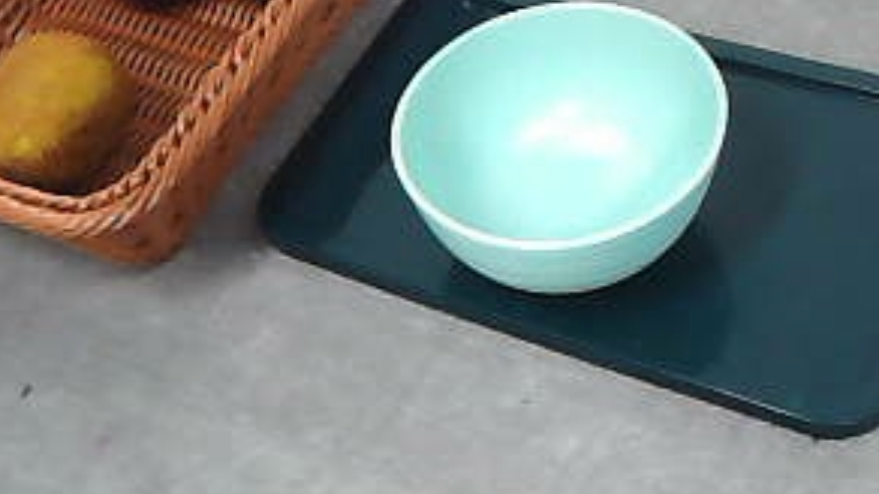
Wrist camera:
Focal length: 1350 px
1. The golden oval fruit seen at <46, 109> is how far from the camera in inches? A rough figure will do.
21in
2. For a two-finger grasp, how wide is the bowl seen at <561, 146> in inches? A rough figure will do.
5in
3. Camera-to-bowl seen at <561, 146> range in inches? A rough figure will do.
21in
